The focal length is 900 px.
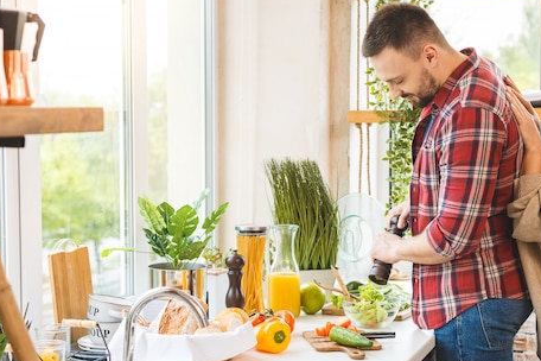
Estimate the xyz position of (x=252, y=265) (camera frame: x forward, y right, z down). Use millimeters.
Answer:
(2878, -59, 271)

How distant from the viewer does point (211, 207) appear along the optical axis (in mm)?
3557

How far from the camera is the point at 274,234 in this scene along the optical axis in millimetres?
2901

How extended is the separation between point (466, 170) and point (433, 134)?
154 mm

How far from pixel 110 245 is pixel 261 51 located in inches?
42.0

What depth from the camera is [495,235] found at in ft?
7.90

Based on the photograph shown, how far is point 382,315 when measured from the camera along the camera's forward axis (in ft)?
8.70

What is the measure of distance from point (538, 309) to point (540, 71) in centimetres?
156

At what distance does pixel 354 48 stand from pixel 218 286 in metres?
1.32

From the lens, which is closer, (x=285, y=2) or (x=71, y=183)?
(x=71, y=183)

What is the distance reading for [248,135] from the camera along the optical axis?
3.56 meters

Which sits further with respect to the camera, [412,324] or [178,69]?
[178,69]

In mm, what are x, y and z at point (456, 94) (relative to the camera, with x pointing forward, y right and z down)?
(2363, 489, -227)

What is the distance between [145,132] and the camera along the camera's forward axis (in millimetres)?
3057

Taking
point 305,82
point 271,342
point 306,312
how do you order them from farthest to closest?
point 305,82
point 306,312
point 271,342

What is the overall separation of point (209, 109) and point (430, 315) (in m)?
1.47

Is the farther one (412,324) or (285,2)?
(285,2)

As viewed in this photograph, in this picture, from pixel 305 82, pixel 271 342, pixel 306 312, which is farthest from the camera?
pixel 305 82

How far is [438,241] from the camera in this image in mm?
2322

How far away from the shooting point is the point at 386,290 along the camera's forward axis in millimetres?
2857

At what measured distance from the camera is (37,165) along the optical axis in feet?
8.11

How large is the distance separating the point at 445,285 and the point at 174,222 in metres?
0.86

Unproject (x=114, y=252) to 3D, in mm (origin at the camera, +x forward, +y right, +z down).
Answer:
(2937, -506, 233)
